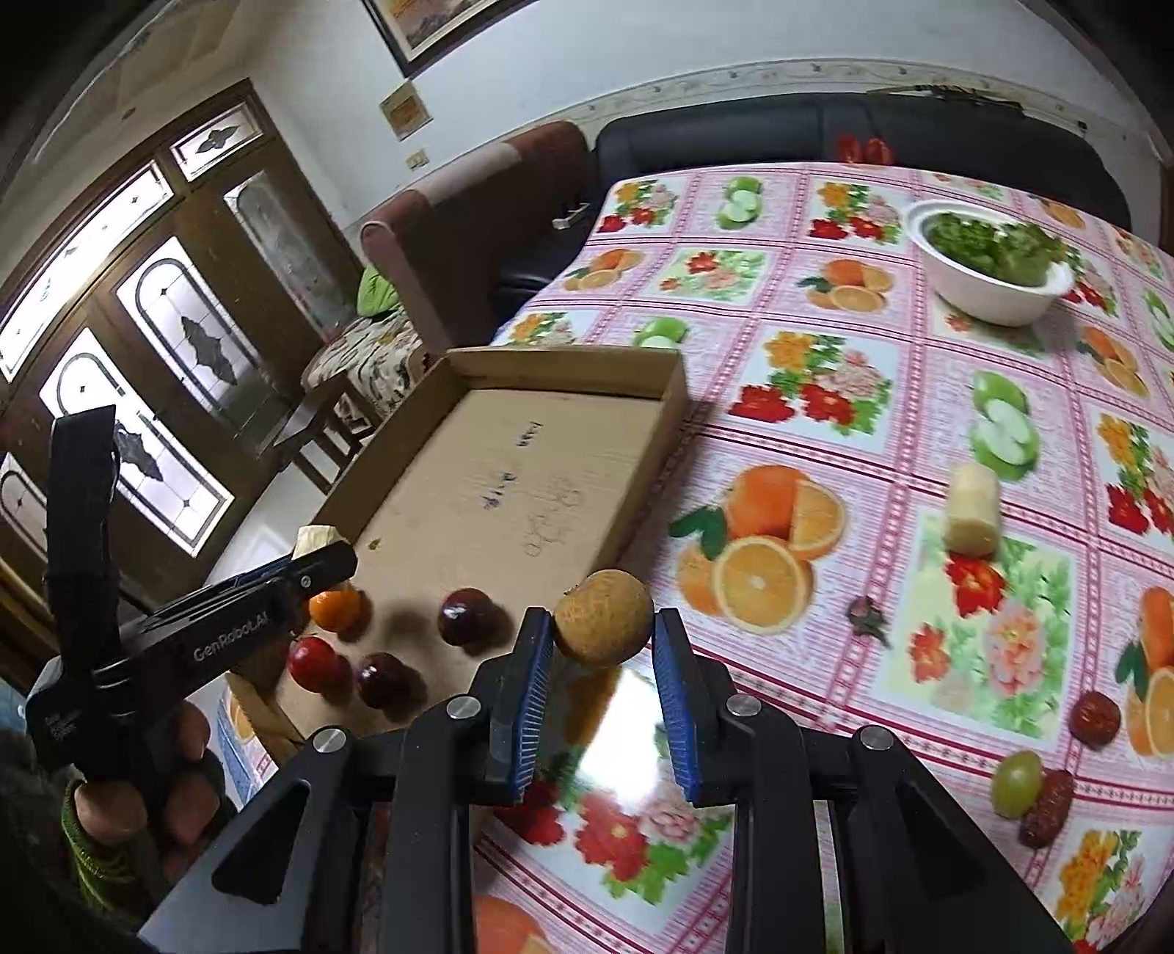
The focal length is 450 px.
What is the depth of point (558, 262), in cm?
120.3
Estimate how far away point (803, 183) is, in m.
0.343
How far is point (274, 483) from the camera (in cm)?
244.1
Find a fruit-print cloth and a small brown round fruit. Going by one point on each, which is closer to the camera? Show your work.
Fruit-print cloth: pixel (841, 389), depth ≈ 23.5 cm
Small brown round fruit: pixel (605, 617), depth ≈ 11.3 cm
Compare the depths: 11.3 < 23.5
Answer: small brown round fruit
